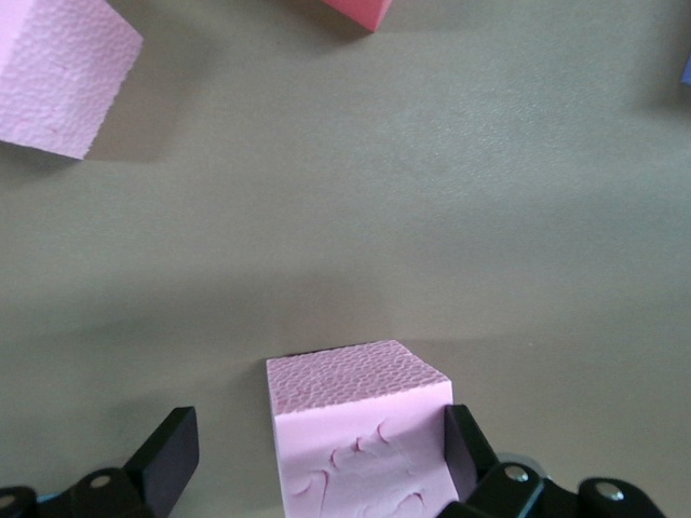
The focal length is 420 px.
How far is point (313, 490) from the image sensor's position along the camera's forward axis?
0.453ft

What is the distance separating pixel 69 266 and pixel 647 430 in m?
0.289

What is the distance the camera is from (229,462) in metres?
0.199

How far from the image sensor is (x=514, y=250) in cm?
19.6

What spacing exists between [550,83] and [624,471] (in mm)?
195

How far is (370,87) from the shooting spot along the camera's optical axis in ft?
0.608

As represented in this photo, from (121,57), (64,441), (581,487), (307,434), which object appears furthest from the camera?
(64,441)

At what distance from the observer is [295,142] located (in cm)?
18.6

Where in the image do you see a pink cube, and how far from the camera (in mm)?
(362, 433), 138 mm

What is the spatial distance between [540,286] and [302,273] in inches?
4.44

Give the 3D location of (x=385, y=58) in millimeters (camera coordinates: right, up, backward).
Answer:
(17, 90, -184)

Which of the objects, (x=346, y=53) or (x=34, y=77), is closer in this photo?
(x=34, y=77)

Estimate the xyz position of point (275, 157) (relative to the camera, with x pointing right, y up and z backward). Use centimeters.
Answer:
(-3.2, 4.6, -18.6)

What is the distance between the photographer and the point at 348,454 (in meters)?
0.138

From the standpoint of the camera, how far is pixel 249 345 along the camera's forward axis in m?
0.194

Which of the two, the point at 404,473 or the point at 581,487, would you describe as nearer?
the point at 581,487

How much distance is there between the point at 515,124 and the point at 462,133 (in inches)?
0.99

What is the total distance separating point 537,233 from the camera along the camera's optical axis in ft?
0.643
